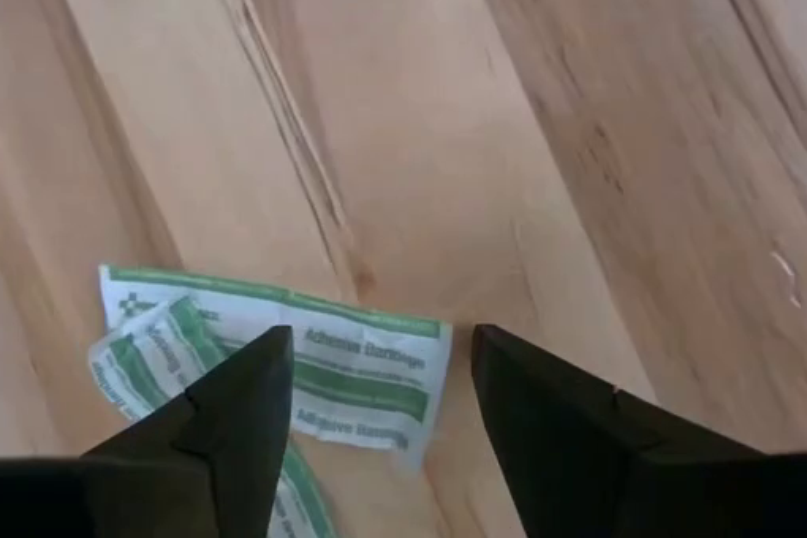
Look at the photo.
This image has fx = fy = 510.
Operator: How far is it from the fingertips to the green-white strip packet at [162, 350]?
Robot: around 62mm
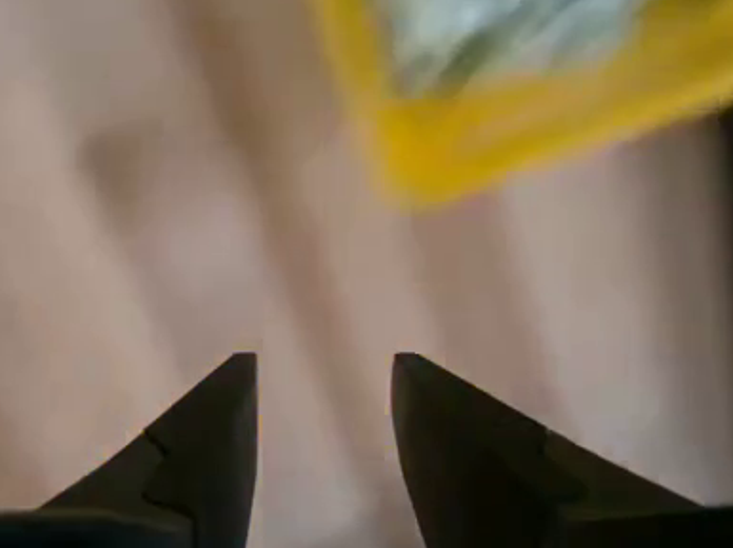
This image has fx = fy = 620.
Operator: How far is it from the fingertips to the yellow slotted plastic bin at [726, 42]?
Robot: around 116mm
